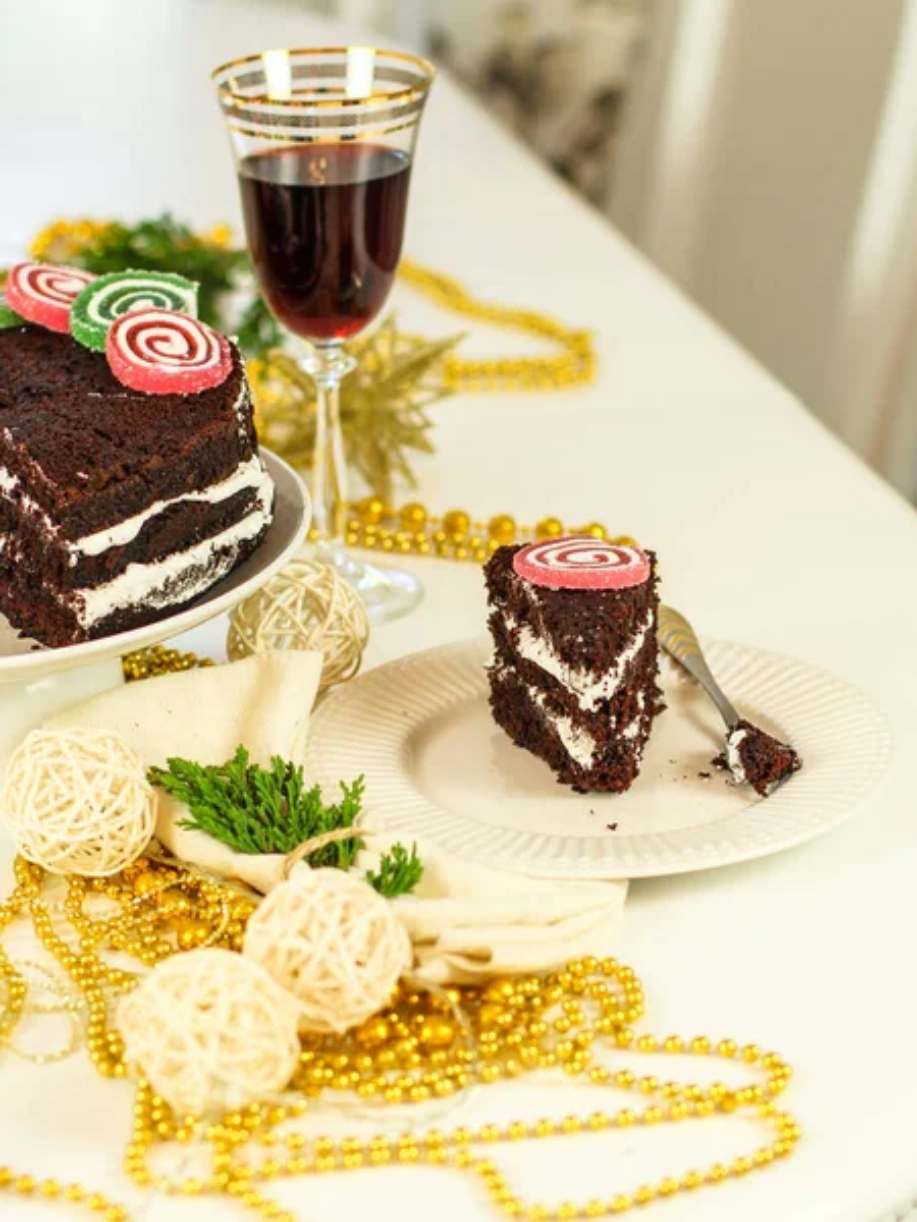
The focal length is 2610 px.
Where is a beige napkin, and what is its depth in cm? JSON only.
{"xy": [278, 726], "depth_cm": 92.7}
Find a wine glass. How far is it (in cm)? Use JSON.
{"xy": [327, 231], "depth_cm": 106.3}
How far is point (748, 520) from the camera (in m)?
1.188
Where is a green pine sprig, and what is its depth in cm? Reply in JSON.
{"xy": [278, 813], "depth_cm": 88.4}
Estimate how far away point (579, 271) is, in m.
1.513
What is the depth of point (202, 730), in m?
0.933
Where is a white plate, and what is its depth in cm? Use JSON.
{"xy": [598, 831], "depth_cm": 91.0}
